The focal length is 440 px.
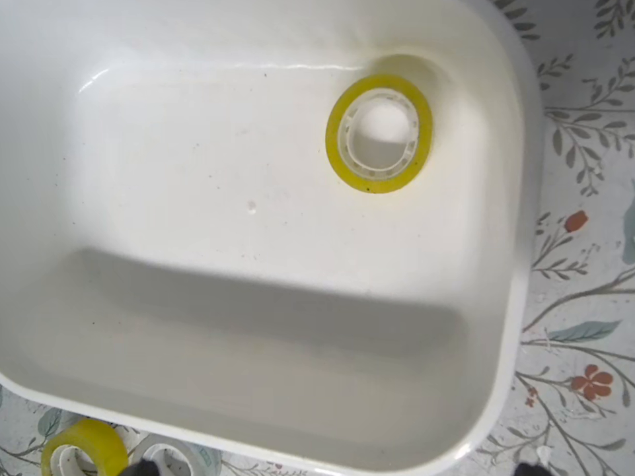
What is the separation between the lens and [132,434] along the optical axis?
27.5 cm

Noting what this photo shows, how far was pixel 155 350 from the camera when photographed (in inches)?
8.97

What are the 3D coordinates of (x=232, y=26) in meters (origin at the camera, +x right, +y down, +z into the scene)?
(-0.036, -0.085, 0.192)

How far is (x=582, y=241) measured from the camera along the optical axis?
0.187 metres

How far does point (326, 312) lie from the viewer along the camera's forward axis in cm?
22.4

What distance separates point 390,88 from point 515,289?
0.309 ft

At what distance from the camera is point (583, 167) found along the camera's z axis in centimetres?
18.3

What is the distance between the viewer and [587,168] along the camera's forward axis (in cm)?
18.3

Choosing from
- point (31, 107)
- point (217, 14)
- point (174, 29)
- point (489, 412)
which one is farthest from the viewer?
point (31, 107)

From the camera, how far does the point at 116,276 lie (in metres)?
0.260

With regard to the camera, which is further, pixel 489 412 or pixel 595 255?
pixel 595 255

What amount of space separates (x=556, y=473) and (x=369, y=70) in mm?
196

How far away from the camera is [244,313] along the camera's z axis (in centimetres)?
23.7

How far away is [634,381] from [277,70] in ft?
0.683

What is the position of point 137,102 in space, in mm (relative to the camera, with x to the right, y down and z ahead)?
(-94, -67, 239)

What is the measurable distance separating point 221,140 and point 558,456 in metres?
0.216

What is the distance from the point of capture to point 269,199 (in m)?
0.224

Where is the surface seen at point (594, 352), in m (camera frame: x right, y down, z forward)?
(0.124, 0.048, 0.192)

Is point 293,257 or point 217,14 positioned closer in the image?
point 217,14

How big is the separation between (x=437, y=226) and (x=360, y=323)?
0.191 ft

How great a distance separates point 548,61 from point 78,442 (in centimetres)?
31.1

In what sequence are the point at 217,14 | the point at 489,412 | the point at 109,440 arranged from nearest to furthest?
the point at 489,412, the point at 217,14, the point at 109,440
